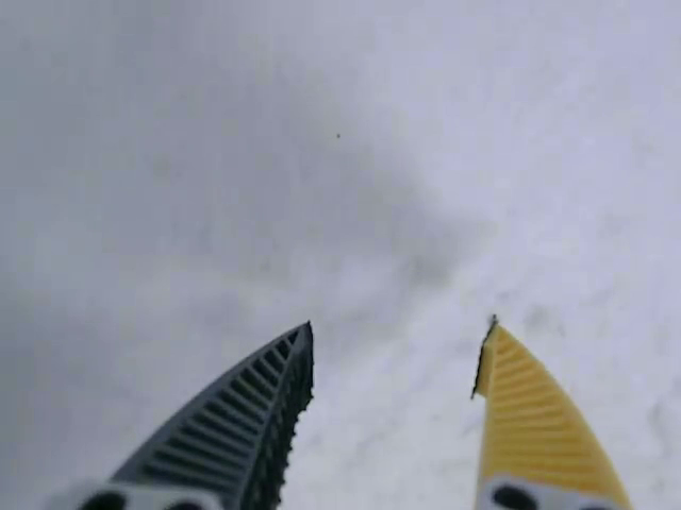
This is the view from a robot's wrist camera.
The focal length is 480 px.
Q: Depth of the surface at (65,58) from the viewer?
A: 12.6 centimeters.
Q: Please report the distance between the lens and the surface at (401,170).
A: 13.6 centimeters.
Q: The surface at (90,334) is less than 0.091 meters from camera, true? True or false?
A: False.
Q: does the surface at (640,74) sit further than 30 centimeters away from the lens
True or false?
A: False.
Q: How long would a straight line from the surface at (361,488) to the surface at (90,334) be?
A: 8.9 centimeters.
